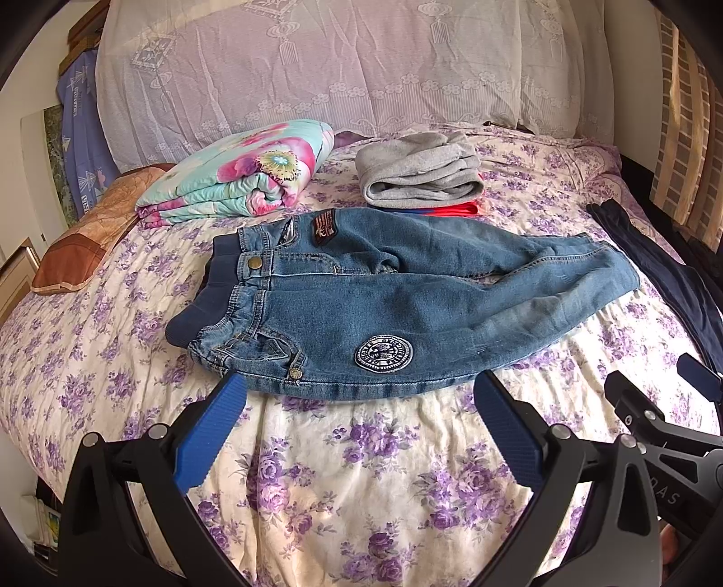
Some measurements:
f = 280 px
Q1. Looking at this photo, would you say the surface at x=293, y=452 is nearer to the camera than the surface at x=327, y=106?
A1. yes

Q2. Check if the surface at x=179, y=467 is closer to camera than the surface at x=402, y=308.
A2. yes

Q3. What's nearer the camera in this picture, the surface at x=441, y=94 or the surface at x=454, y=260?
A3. the surface at x=454, y=260

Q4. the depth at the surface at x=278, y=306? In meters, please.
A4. 0.28 metres

